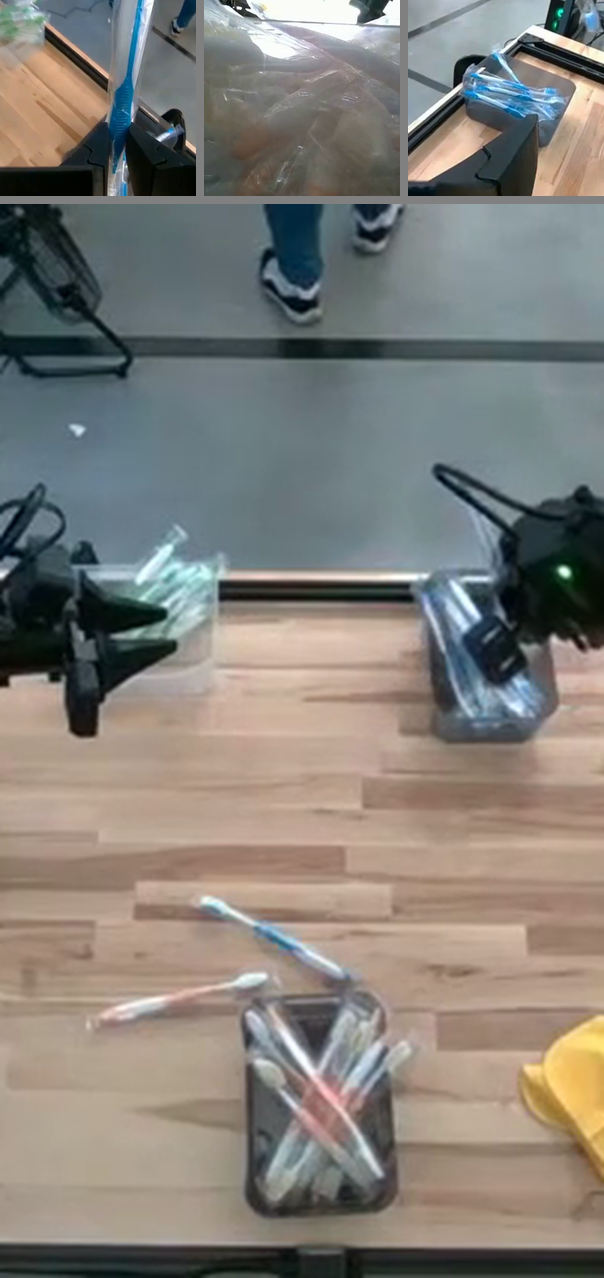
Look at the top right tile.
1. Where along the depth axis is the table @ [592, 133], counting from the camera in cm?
Approx. 56.2 cm
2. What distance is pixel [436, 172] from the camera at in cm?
Approx. 46.0 cm
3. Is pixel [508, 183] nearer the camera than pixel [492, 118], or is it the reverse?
Pixel [508, 183]
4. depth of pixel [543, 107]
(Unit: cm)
Approx. 51.0 cm
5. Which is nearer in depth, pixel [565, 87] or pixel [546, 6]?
Pixel [565, 87]
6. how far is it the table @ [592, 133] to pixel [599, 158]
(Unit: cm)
Approx. 6.7 cm
